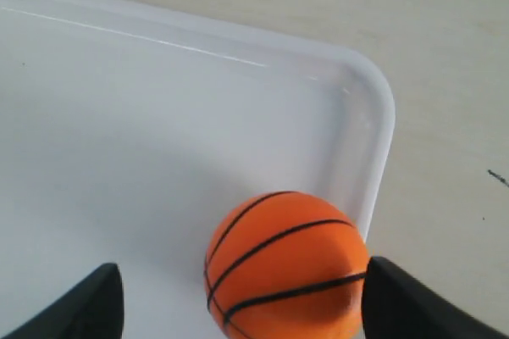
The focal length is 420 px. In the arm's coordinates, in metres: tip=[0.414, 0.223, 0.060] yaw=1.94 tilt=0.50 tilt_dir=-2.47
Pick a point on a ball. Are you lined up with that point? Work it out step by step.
Ball: at (287, 277)
Spot straight below the gripper: (243, 288)
Offset right in the image ≈ 0.013 m
Offset up in the image ≈ 0.003 m
Image right, in the arm's axes = (cos(yaw), sin(yaw)) = (cos(1.94), sin(1.94)) = (-0.361, 0.933)
Image up, in the arm's axes = (-sin(yaw), cos(yaw)) = (-0.933, -0.361)
Move = offset right · image right + offset up · image up = 0.013 · (-0.361, 0.933) + 0.003 · (-0.933, -0.361) = (-0.007, 0.011) m
Goal = tip + move = (0.414, 0.223) + (-0.007, 0.011) = (0.407, 0.234) m
Distance to move = √((-0.007)² + 0.011²) = 0.013 m
Lined up (within 0.02 m)? 0.013 < 0.02, so yes
